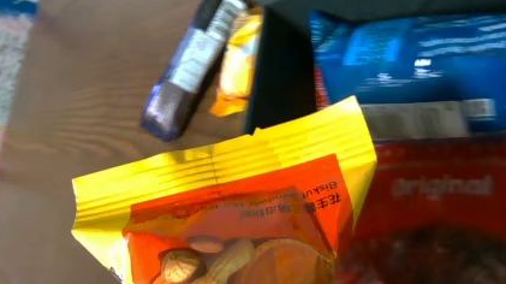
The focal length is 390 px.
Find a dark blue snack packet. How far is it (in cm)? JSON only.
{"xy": [450, 76], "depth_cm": 10.4}
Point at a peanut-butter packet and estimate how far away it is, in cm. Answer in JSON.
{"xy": [214, 223], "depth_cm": 7.6}
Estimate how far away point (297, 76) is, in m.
0.15
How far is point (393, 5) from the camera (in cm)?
12.4
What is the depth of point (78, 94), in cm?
48.2
